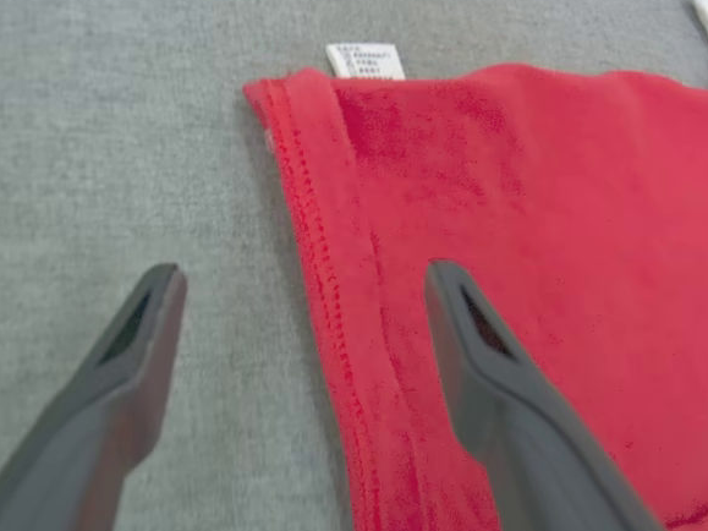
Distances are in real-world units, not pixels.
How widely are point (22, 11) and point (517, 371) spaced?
14.3 centimetres

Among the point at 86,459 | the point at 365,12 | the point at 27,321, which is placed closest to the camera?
the point at 86,459

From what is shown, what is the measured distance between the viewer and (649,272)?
0.219 m

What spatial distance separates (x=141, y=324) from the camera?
3.37 inches

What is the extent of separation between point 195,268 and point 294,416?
4.2 centimetres

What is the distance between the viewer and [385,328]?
15.9cm

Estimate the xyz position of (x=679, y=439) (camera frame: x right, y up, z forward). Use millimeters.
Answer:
(103, -55, 210)

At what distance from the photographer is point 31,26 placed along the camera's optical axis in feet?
0.459

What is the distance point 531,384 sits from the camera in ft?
0.262

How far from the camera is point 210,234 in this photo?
5.83 inches

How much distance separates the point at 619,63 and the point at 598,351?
0.425ft

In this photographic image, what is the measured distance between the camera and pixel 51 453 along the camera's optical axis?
0.215 ft

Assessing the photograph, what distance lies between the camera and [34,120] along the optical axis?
0.134 m

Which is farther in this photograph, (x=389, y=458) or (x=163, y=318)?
(x=389, y=458)

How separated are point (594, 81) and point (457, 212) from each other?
9.0 centimetres

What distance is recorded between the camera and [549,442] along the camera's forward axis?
7.4 centimetres

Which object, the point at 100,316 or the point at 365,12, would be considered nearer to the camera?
the point at 100,316

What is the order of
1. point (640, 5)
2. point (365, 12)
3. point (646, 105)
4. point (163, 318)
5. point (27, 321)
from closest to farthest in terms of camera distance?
point (163, 318) < point (27, 321) < point (365, 12) < point (646, 105) < point (640, 5)

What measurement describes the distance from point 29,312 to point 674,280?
0.677 feet

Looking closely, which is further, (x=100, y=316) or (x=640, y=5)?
(x=640, y=5)

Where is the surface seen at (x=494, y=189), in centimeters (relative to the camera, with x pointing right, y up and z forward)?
(4.3, 2.4, 18.9)

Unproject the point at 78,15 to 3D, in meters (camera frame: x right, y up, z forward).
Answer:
(-0.073, 0.066, 0.147)

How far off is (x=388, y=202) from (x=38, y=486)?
0.122m
